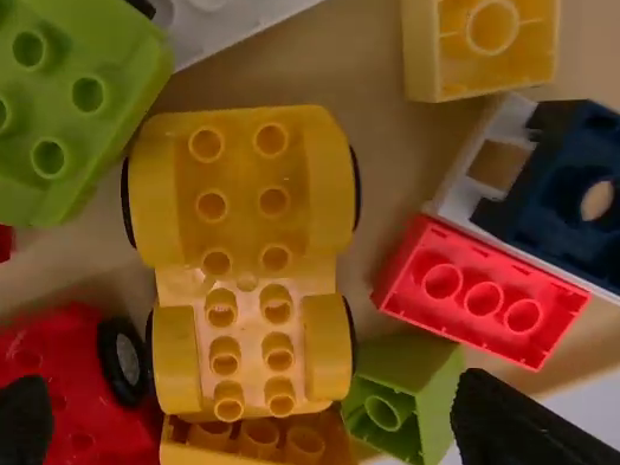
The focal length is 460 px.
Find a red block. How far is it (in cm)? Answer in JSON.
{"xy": [480, 290], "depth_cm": 15.1}
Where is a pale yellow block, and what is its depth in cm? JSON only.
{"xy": [484, 19], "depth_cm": 11.8}
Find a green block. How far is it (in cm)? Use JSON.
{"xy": [401, 396], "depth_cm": 14.8}
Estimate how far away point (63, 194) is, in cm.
10.9
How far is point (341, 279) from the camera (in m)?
0.158
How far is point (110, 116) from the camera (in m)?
0.105
